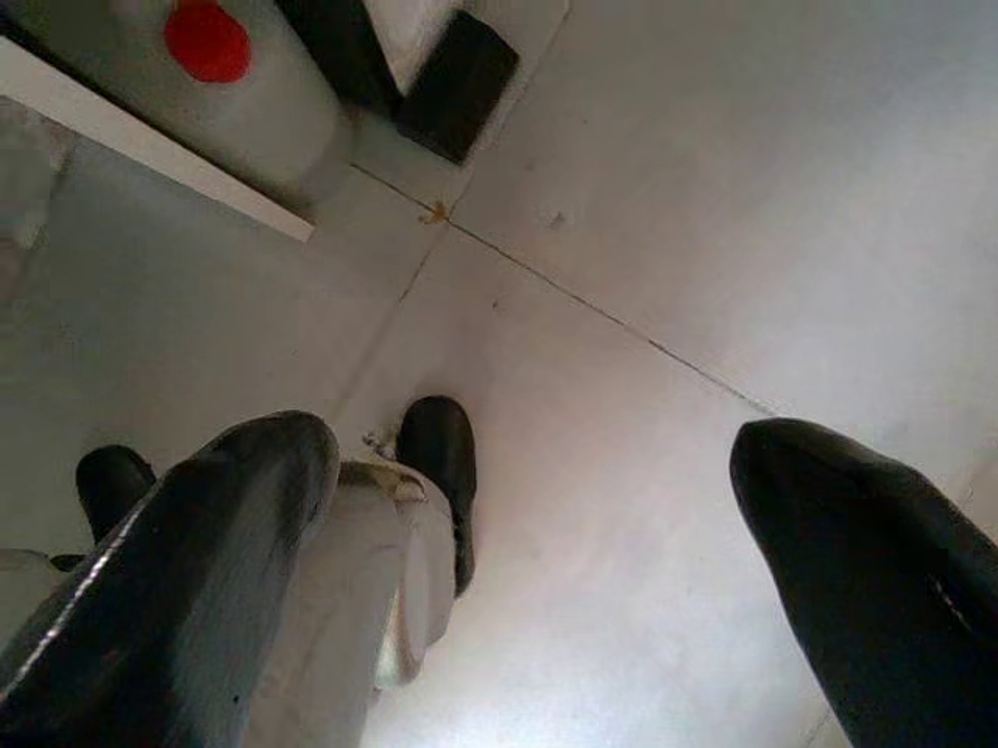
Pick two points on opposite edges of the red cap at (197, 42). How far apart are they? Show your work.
Physical size ~ 4.8 cm
Edges: (166, 42), (250, 42)
Size in the image = 250 - 166 = 84 px
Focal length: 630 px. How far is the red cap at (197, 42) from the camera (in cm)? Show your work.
Distance = focal length * physical size / size in the image = 630 * 4.8 / 84 = 36.0 cm
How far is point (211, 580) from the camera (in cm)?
6.3
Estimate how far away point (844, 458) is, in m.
0.079
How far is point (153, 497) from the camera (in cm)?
7.1
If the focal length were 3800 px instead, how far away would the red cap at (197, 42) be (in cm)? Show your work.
Distance = focal length * physical size / size in the image = 3800 * 4.8 / 84 = 217.1 cm
